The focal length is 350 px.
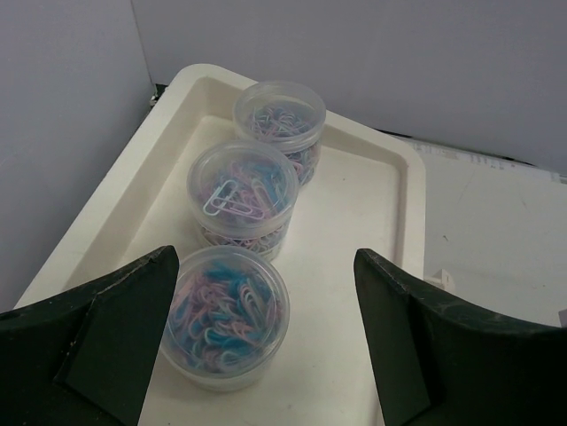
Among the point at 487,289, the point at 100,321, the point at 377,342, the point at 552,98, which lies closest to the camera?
the point at 100,321

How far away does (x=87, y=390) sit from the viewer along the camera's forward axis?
83 mm

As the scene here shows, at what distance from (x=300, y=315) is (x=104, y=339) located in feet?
0.43

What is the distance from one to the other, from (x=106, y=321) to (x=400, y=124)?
0.64m

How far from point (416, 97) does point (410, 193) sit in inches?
15.96

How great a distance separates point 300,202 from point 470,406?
0.618ft

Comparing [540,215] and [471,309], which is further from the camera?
[540,215]

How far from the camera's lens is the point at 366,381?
0.19 meters

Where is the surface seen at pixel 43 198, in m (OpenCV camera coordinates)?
(-0.299, -0.023, 0.442)

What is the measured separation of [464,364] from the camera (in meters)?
0.06

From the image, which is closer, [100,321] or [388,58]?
[100,321]

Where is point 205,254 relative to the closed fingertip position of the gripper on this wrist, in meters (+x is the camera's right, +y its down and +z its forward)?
(-0.029, 0.001, 0.016)

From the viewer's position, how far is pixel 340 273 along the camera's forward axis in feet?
0.72

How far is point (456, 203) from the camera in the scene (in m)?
0.56

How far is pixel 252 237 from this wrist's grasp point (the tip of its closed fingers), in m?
0.03

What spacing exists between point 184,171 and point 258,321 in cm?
13.3

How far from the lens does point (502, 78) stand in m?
0.52

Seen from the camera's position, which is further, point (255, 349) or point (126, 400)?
point (255, 349)

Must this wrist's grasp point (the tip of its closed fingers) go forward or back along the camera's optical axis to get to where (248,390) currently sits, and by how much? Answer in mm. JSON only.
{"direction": "forward", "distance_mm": 32}

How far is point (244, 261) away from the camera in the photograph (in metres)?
0.17

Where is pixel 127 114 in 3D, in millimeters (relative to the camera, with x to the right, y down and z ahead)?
(-258, -176, 596)

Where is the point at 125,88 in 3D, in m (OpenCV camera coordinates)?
(-0.250, -0.211, 0.570)

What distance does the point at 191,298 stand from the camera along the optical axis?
0.15 m

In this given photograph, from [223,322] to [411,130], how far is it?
600 millimetres

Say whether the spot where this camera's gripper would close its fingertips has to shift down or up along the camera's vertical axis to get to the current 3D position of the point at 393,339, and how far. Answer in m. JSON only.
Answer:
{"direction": "down", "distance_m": 0.019}

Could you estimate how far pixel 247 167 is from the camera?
19.2cm

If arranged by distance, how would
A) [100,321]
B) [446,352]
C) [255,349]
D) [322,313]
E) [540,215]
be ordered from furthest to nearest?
[540,215] → [322,313] → [255,349] → [100,321] → [446,352]
